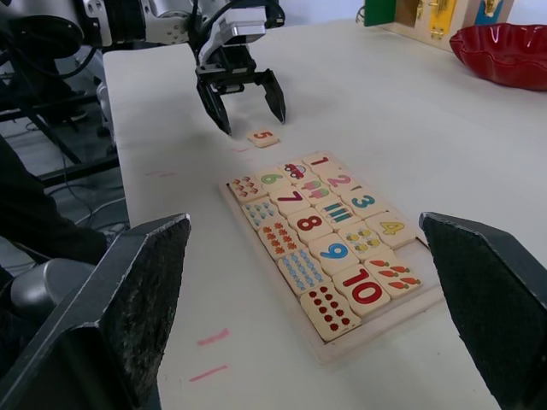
Holding which one near the lens would let the robot see less of the scene, the small tile at x=302, y=272 or the puzzle board at x=350, y=268?
the puzzle board

With only a small cloth at hand, which would be harder to cover completely, the small tile at x=302, y=272 or the puzzle board at x=350, y=268?
the puzzle board

